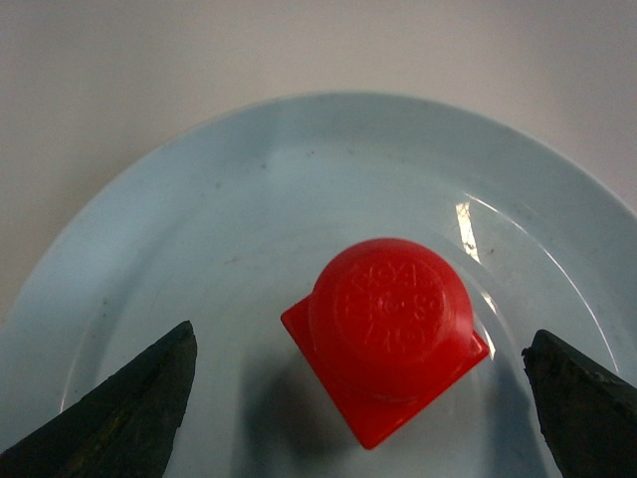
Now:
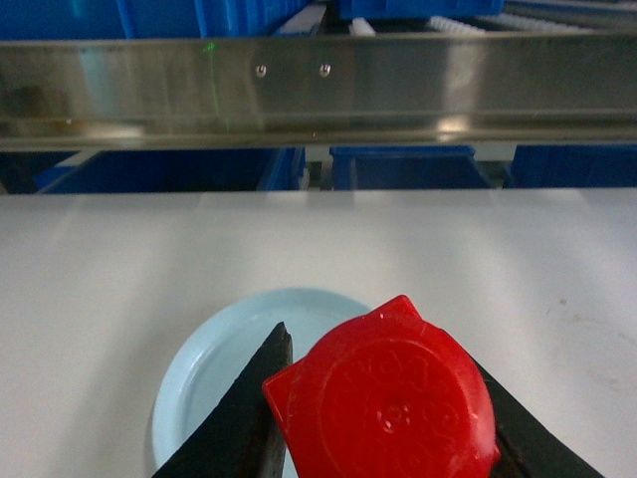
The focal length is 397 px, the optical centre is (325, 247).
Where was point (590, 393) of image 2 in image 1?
out of view
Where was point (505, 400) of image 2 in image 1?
on the gripper
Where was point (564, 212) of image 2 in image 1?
out of view
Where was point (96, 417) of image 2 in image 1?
out of view
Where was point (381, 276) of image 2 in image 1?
[484, 58]
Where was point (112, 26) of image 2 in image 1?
out of view
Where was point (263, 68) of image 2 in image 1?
out of view
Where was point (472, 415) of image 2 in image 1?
on the gripper
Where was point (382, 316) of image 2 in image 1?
on the gripper
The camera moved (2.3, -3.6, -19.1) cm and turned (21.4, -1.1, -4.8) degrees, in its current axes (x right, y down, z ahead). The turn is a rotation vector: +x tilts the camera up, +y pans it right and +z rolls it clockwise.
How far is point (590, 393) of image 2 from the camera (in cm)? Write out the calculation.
In image 1: out of view, so can't triangulate
Estimated depth: about 28.8 cm
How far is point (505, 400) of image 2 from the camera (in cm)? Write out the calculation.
In image 1: it moves with the camera, so can't triangulate
Estimated depth: about 6.9 cm
